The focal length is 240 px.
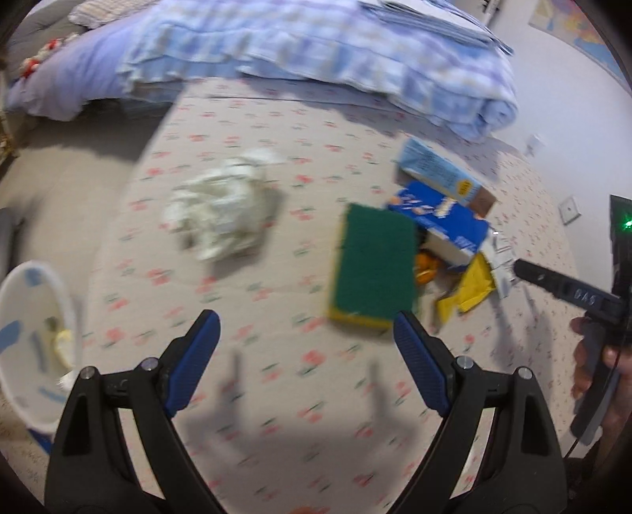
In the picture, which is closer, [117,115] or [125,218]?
[125,218]

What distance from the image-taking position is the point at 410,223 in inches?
7.11

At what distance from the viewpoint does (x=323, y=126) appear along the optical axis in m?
0.269

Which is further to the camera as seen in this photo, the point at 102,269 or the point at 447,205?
the point at 447,205

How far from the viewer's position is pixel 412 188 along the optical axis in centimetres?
21.7

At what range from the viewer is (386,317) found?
0.482 ft

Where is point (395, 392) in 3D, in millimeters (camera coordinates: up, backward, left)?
(-110, -154, -68)

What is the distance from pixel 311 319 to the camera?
17.0 centimetres

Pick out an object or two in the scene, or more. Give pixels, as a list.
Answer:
- bin (28, 348)

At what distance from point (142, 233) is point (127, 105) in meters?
0.826

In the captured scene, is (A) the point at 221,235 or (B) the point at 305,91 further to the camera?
(B) the point at 305,91

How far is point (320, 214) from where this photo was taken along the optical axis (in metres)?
0.211

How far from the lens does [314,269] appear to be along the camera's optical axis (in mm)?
188

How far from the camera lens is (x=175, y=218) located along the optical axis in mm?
182

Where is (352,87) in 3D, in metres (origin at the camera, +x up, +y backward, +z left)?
(0.234, -0.293, -0.068)

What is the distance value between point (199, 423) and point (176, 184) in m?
0.202

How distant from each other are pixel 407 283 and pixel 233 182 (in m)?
0.139

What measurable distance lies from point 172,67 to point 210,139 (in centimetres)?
21.6
